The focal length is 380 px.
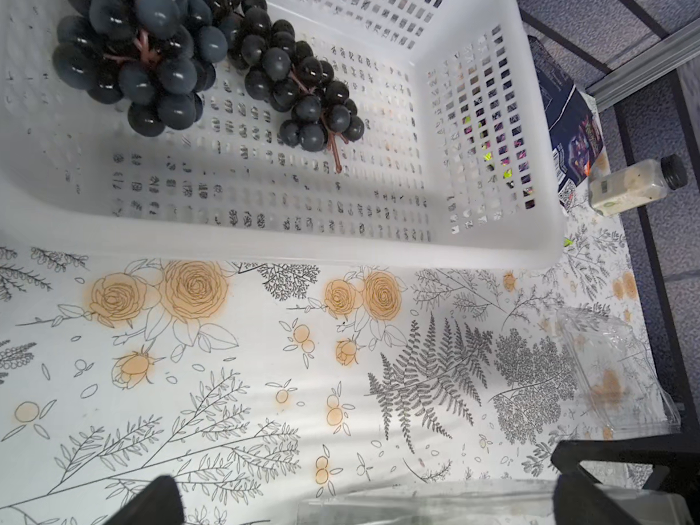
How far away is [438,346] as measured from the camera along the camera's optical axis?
0.34 metres

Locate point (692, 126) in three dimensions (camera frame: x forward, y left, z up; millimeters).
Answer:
(580, -530, 196)

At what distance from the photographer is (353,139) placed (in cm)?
30.7

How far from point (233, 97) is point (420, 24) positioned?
7.76 inches

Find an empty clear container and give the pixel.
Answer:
(609,370)

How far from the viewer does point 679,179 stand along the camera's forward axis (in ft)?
1.55

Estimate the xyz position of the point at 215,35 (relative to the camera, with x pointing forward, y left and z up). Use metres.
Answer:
(0.229, 0.077, 0.123)

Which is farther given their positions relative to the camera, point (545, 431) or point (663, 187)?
point (663, 187)

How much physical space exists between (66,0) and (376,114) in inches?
9.12

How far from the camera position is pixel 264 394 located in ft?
0.83

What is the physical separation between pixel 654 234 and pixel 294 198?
63.0cm

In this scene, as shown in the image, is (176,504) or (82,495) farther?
(82,495)

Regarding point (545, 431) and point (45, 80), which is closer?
point (45, 80)

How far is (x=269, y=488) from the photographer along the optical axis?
0.24 metres

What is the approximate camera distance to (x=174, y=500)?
9.4cm

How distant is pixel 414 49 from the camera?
385 mm

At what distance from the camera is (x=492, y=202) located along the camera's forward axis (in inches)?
13.09

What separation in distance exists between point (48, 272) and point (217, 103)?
147mm
